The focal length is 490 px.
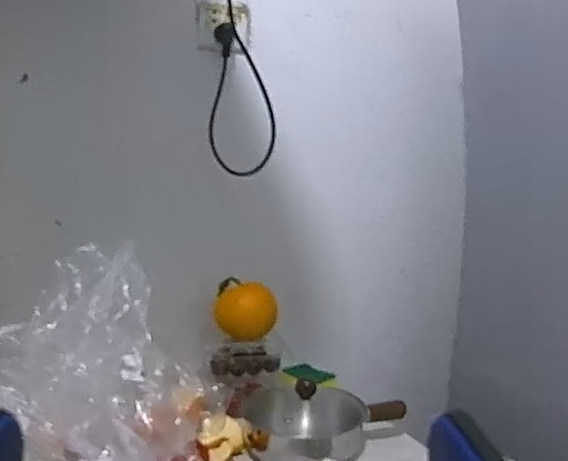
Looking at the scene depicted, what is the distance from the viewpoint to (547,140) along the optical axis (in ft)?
2.040

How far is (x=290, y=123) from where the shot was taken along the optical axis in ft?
2.851

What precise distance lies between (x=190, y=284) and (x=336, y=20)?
57.4 cm

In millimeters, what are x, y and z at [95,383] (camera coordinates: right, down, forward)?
(-199, 163, 479)

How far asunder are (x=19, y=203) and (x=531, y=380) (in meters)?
0.829

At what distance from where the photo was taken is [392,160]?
0.963 m

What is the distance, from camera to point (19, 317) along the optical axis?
2.281 feet

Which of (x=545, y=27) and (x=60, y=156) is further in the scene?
(x=60, y=156)

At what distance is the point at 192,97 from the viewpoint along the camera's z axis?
79.5cm

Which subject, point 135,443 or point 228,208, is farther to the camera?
point 228,208

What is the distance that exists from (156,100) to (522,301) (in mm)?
653

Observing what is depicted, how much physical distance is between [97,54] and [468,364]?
0.796 m

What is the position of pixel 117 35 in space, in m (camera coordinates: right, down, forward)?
(-0.265, -0.330, 0.737)

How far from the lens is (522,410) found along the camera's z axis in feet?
2.142

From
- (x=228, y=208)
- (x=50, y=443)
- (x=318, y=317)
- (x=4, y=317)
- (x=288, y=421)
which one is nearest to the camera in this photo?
(x=50, y=443)

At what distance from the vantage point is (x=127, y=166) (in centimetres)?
75.8

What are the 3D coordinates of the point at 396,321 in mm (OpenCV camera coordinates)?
(236, 185, 989)

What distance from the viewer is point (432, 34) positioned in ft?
3.272

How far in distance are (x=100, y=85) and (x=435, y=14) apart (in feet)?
2.417

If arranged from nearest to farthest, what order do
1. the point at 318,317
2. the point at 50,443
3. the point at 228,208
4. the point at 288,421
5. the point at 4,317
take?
1. the point at 50,443
2. the point at 288,421
3. the point at 4,317
4. the point at 228,208
5. the point at 318,317

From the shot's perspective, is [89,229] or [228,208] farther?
[228,208]

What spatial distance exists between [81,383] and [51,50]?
0.539 meters

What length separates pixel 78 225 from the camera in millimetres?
730
